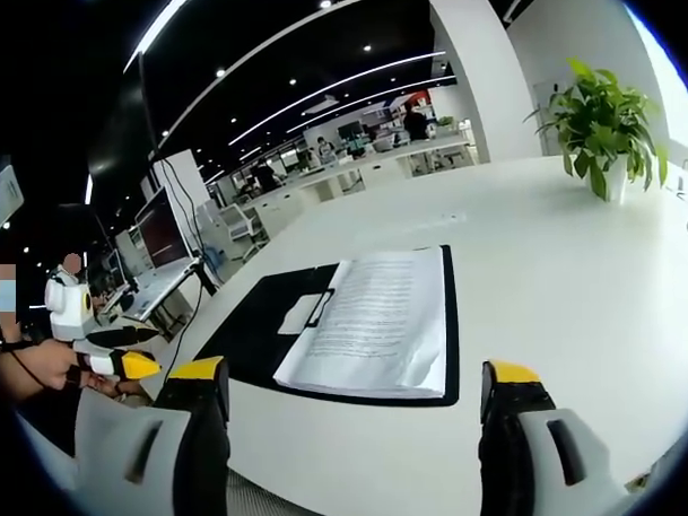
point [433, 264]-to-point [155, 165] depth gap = 2790 millimeters
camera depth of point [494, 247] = 370 millimeters
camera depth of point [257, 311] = 490 millimeters
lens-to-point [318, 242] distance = 736 millimeters
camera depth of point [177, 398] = 79 millimeters
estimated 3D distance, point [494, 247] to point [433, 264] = 123 millimeters
